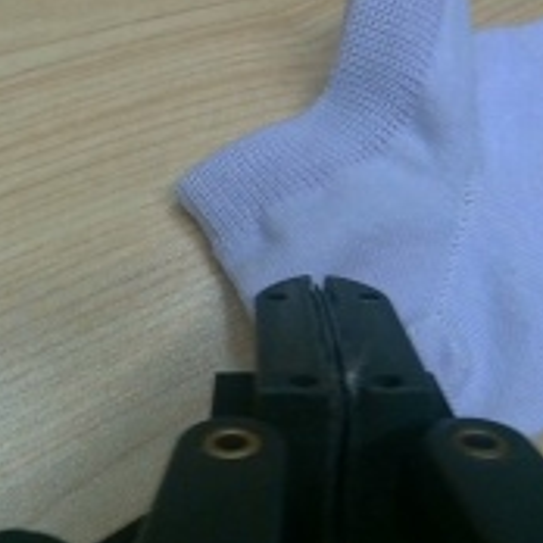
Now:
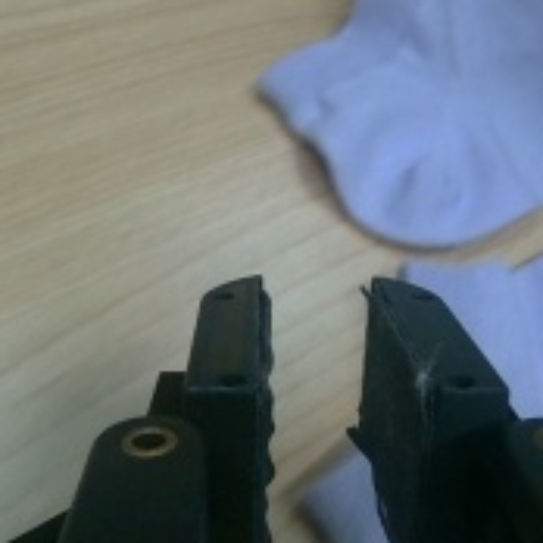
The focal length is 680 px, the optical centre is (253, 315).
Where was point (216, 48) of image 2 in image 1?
[132, 130]
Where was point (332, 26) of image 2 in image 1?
[307, 89]
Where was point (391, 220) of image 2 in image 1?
hidden
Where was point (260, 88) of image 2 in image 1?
[181, 199]
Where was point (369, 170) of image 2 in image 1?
hidden
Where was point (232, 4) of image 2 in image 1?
[163, 58]
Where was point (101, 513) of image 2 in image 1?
on the gripper
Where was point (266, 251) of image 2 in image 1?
hidden
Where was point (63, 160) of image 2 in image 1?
out of view
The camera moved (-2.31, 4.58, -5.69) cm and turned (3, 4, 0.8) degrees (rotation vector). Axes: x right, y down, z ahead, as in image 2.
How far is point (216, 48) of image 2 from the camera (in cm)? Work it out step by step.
In image 1: (132, 130)
Lens distortion: small
Without the rotation = (132, 130) rotated by (-3, -4, -0.8) degrees = (82, 167)
Parallax in x = 82 - 216 = -134 px
Pixels from centre = 82 - 253 = -171 px
Depth = (focal length · move right - pixels from centre · move ahead) / parallax = (680 · (-2.31) - (-171) · (-5.69)) / (-134) = (-1570.8 - 972.99) / (-134) = -2543.79 / (-134) = 19.0 cm
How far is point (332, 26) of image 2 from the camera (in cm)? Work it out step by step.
In image 1: (307, 89)
Lens distortion: small
Without the rotation = (307, 89) rotated by (-3, -4, -0.8) degrees = (256, 128)
Parallax in y = 128 - 26 = 102 px
Pixels from centre = 128 - 315 = -187 px
Depth = (focal length · move down - pixels from centre · move ahead) / parallax = (680 · 4.58 - (-187) · (-5.69)) / 102 = (3114.4 - 1064.03) / 102 = 2050.37 / 102 = 20.1 cm
